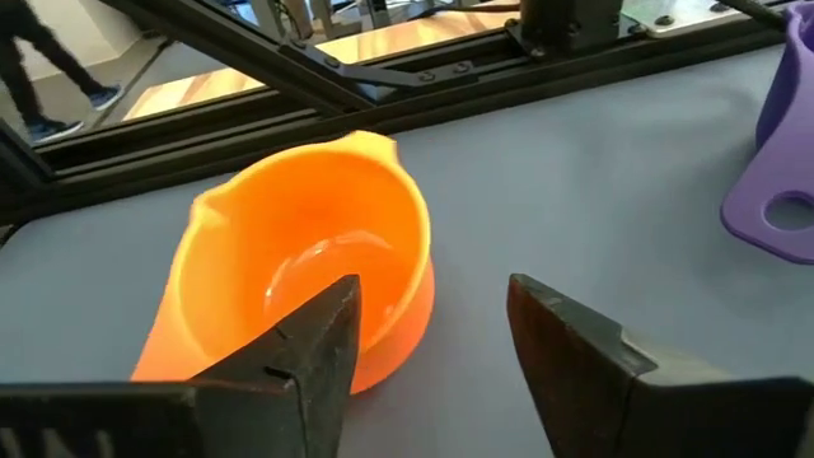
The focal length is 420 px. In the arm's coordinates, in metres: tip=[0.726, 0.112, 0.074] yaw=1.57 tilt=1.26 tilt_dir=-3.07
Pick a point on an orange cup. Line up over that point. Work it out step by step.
Orange cup: pixel (305, 286)
Going straight down, the gripper lands at: (464, 392)
Error right in the picture ≈ -0.053 m
Error up in the picture ≈ 0.037 m
Picture right, in the arm's axes = (cos(yaw), sin(yaw)) = (cos(1.57), sin(1.57)) = (0.001, 1.000)
Picture up, in the arm's axes = (-sin(yaw), cos(yaw)) = (-1.000, 0.001)
Move = error right · picture right + error up · picture up = -0.053 · (0.001, 1.000) + 0.037 · (-1.000, 0.001) = (-0.037, -0.053) m
Target = tip + move = (0.726, 0.112) + (-0.037, -0.053) = (0.689, 0.059) m
Distance to move = √((-0.037)² + (-0.053)²) = 0.065 m
Lined up already (within 0.02 m)? 0.065 ≥ 0.02, so no
